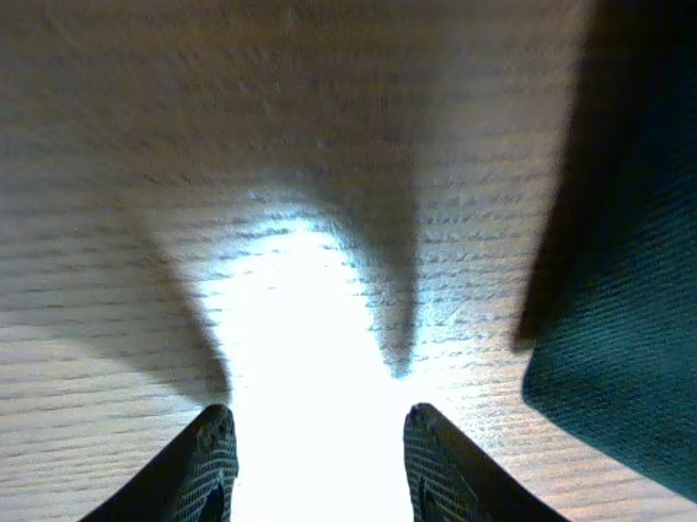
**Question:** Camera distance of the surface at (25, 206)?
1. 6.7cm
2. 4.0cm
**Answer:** 1

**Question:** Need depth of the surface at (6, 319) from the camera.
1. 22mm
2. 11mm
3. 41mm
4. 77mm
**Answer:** 4

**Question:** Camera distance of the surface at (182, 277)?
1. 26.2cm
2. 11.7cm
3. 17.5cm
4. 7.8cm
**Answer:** 4

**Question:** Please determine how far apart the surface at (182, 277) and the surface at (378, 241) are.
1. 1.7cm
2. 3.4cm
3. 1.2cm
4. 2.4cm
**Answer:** 2

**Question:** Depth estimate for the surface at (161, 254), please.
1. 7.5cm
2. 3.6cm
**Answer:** 1

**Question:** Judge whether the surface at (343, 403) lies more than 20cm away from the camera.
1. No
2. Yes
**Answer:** 1

